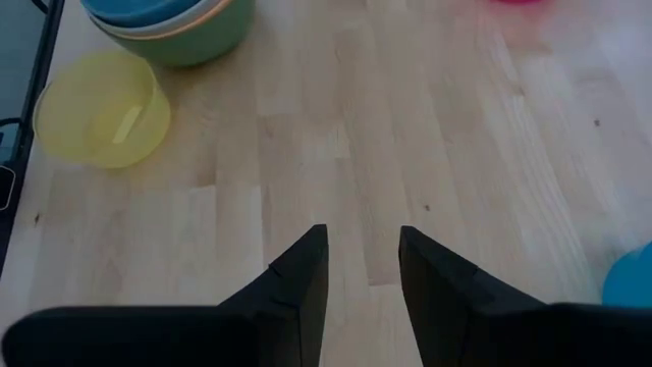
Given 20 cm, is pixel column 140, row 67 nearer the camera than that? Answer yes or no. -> no
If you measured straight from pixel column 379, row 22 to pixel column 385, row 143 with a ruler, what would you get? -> about 14.8 cm
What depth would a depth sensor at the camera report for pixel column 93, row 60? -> about 32.7 cm
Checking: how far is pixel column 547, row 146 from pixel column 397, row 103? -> about 14.1 cm
